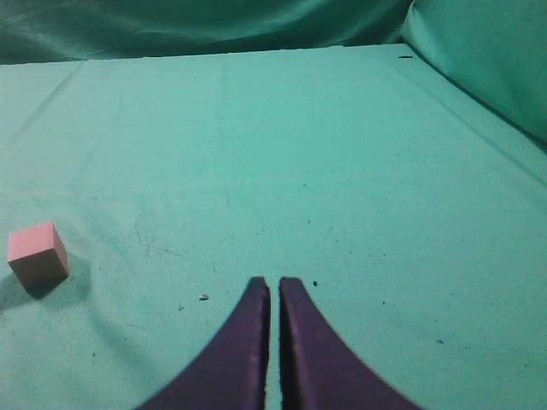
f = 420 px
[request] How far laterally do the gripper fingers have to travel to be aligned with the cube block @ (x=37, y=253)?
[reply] Probably 0.160 m to the left.
